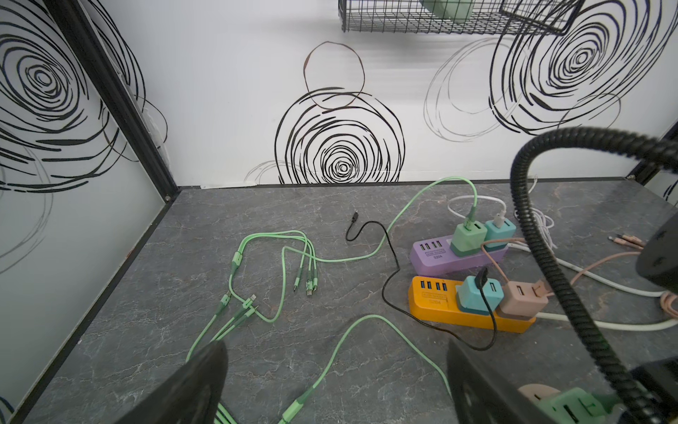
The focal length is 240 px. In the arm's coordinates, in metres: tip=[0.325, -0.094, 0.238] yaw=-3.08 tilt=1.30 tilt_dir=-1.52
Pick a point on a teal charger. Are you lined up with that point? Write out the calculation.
Teal charger: pixel (495, 233)
Where the gripper would land, going straight down: below the image
Offset right in the image ≈ 0.254 m
Offset up in the image ≈ 0.215 m
Image right, in the arm's axes = (cos(yaw), sin(yaw)) = (cos(-3.08), sin(-3.08)) = (-0.998, -0.062)
Image up, in the arm's axes = (-sin(yaw), cos(yaw)) = (0.062, -0.998)
Move = offset right * image right + offset up * image up = 0.254 * (-0.998, -0.062) + 0.215 * (0.062, -0.998) = (-0.240, -0.230) m
Target = tip + move = (0.325, -0.094) + (-0.240, -0.230) = (0.085, -0.324) m
Distance to move = sqrt((-0.240)^2 + (-0.230)^2) = 0.332 m
Lined up (within 0.02 m)? 0.332 >= 0.02, so no
